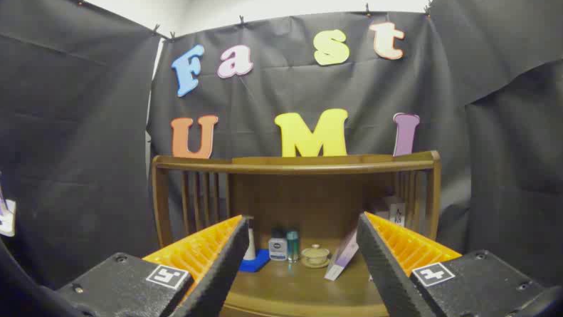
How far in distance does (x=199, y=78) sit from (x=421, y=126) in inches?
52.00

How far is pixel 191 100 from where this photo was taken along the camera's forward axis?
1283 mm

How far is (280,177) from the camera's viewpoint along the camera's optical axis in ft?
2.398

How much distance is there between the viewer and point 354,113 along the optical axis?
105.1cm

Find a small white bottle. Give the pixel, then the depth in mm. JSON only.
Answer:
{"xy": [277, 248], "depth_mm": 696}

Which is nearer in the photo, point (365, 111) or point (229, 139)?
point (365, 111)

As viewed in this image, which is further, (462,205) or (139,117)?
(139,117)

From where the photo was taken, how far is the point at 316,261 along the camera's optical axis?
62.1 cm

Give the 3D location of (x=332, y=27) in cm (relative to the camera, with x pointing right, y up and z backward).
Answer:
(29.4, 89.2, -113.5)

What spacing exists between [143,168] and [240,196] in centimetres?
81.4

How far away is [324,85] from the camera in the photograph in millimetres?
1107

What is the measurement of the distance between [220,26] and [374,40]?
3.725 ft

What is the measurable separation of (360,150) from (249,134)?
22.35 inches

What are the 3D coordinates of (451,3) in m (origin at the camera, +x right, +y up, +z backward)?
(0.883, 0.882, -0.651)

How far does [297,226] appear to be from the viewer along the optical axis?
0.713m

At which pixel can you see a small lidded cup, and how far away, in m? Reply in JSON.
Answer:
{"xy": [315, 255], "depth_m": 0.638}

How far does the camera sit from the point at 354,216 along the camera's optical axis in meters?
0.655

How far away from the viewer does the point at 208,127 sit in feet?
4.034

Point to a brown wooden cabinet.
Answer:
[294,309]

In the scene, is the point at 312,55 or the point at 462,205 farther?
the point at 312,55
